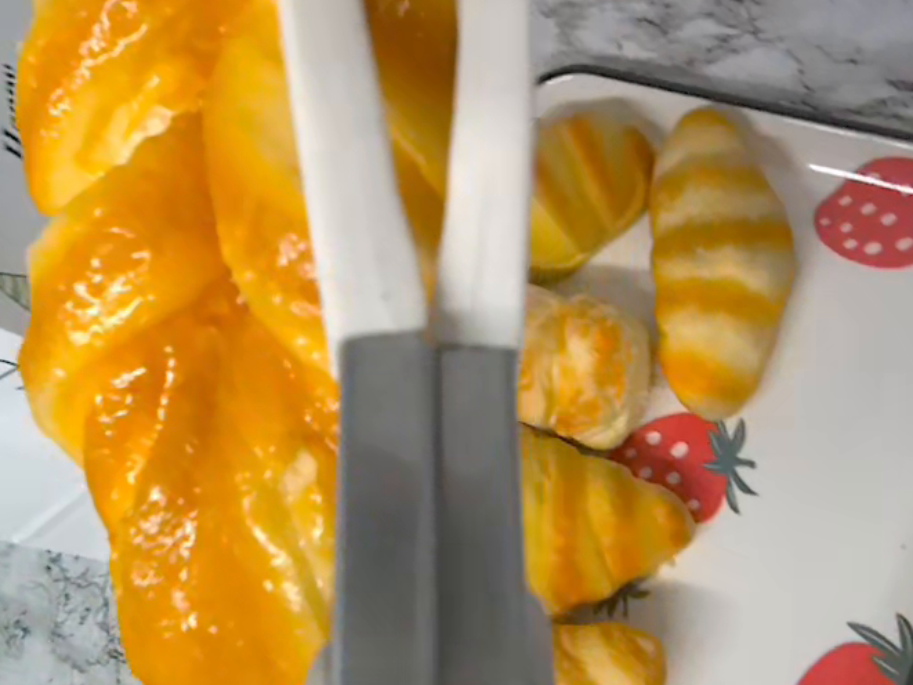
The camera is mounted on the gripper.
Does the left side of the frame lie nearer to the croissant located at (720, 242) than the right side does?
No

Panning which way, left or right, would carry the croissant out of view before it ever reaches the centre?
Left

